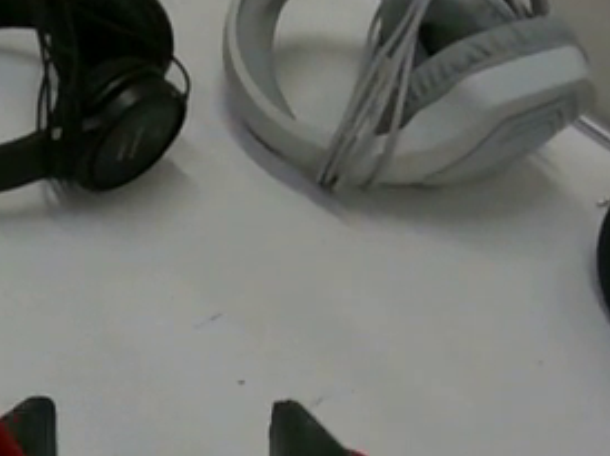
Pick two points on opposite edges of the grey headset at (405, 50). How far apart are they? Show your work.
Physical size ≈ 17.8 cm
Endpoints: (228, 75), (568, 28)
Size in pixels = √((568 − 228)² + (75 − 28)²) = 343 px
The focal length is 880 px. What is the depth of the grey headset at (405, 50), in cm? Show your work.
Depth = focal length × physical size ÷ size in pixels = 880 × 17.8 ÷ 343 = 45.7 cm
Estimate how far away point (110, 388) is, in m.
0.381
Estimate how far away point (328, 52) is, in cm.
58.1
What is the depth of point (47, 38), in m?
0.465
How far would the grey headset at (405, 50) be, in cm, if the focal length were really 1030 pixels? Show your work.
Depth = focal length × physical size ÷ size in pixels = 1030 × 17.8 ÷ 343 = 53.5 cm
